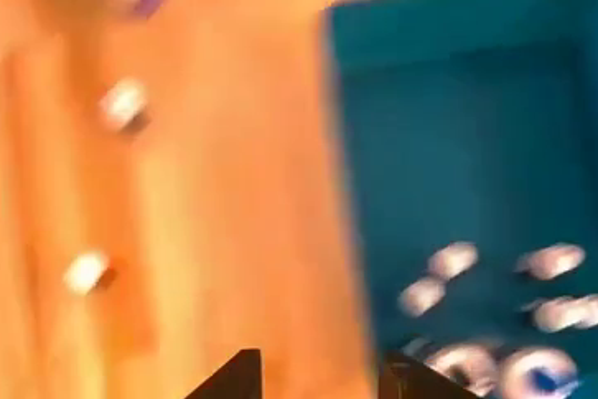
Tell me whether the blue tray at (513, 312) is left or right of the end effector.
Right.

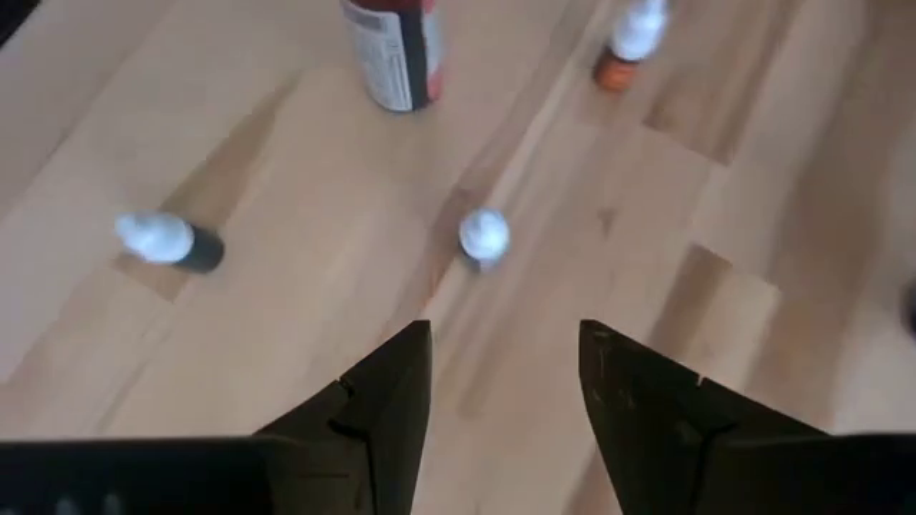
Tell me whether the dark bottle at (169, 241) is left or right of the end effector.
Left.

